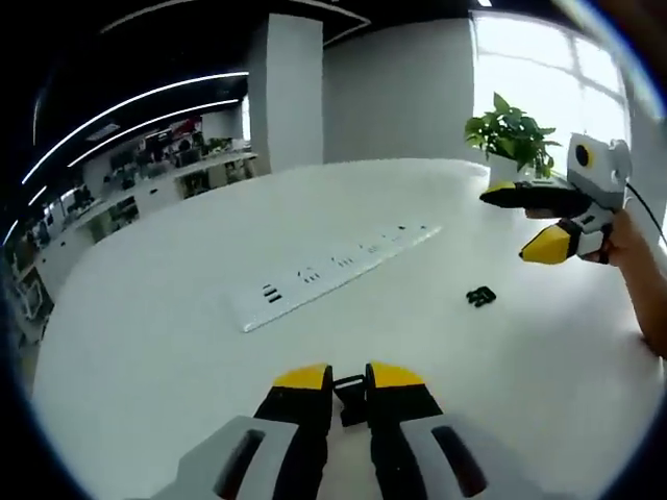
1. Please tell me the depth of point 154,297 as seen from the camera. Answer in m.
0.178 metres.
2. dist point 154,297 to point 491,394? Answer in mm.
325 millimetres.
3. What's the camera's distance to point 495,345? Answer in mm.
138 millimetres.
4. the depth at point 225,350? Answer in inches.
5.5 inches.
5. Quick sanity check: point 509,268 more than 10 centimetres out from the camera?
Yes.
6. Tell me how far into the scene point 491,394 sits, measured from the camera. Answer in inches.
4.1 inches.
